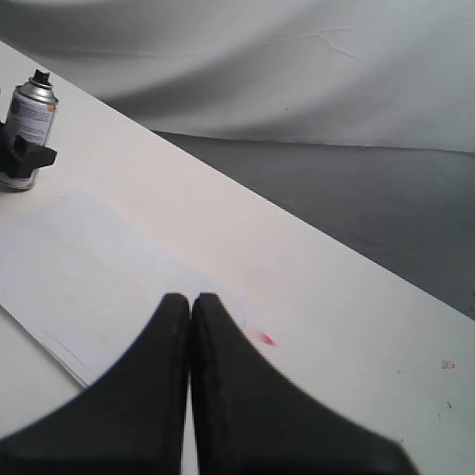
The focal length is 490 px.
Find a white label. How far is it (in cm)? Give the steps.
Location: (29, 121)
Edge pixels: (8, 117), (49, 129)
Apparent size = sqrt((49 - 8)^2 + (129 - 117)^2) = 43 px
True size ≈ 5.3 cm
Depth = focal length * true size / apparent size = 490 * 5.3 / 43 = 60.4 cm
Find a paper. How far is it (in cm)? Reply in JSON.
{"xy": [75, 272], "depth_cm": 59.6}
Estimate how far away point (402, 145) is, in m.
0.97
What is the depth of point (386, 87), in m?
0.94
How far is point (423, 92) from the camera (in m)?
0.91
